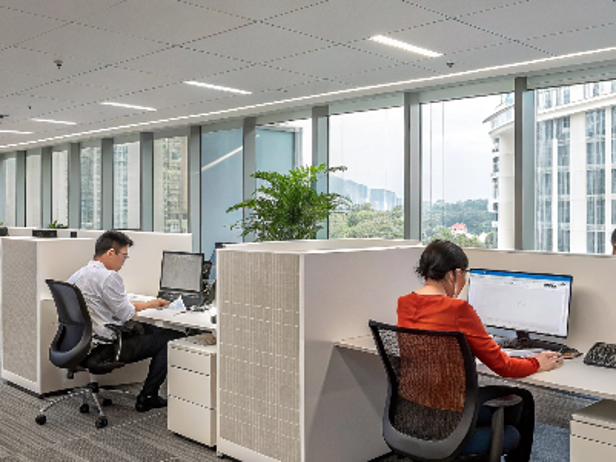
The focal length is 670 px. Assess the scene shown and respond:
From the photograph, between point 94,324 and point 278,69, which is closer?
point 94,324

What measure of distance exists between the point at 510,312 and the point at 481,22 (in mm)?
2051

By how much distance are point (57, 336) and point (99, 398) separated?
535 millimetres

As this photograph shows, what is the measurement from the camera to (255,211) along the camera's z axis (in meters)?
5.72

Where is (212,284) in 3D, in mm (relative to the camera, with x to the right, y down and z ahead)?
(-696, 388, 4807)

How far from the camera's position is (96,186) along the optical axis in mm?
11703

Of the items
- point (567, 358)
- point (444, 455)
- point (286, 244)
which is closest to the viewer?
point (444, 455)

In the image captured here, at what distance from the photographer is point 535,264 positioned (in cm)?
349

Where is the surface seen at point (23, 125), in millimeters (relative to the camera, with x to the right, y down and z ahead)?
(-4135, -1540, 9335)

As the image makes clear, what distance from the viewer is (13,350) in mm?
4933

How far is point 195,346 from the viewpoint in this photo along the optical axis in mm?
3875

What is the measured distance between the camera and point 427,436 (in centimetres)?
267

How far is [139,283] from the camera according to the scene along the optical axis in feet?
17.1

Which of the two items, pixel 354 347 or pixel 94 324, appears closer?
pixel 354 347

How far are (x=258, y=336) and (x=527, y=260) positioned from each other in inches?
56.3

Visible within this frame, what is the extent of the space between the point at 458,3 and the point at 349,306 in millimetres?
1967

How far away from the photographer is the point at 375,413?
3611mm

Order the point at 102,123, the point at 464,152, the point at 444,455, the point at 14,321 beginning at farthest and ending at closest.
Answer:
the point at 102,123 > the point at 464,152 > the point at 14,321 > the point at 444,455

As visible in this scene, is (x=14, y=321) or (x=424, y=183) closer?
(x=14, y=321)

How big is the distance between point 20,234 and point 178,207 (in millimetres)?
3390

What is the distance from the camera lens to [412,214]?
7525 mm

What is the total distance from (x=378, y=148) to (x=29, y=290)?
14.5 feet

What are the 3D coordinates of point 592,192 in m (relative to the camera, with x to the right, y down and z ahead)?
(2.63, -0.36, 6.45)
